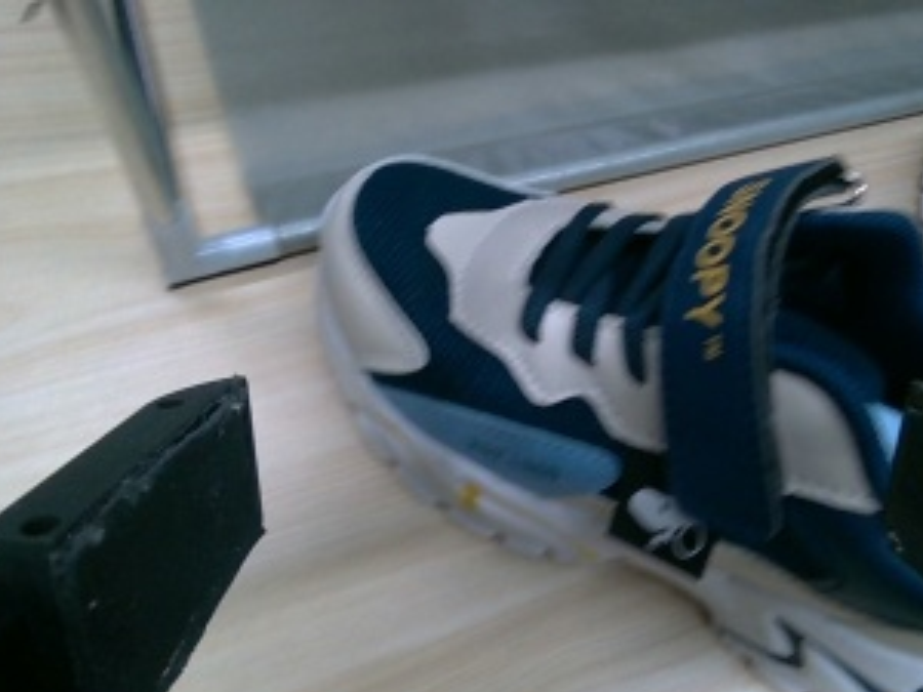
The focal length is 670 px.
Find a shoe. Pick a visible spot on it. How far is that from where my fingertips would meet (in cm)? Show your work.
Where the fingertips would meet: pixel (567, 413), depth ~ 11.4 cm
Shoe: pixel (626, 376), depth ~ 14.2 cm
Forward = object depth - fingertip depth = 14.2 - 11.4 = 2.8 cm
Right of the fingertips ~ 1.5 cm
Down from the fingertips ~ -0.6 cm
Distance = sqrt(forward**2 + right**2 + down**2) = sqrt(2.8**2 + 1.5**2 + (-0.6)**2) = 3.2 cm
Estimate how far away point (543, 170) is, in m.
0.248
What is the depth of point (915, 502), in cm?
8.6
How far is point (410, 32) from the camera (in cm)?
27.9
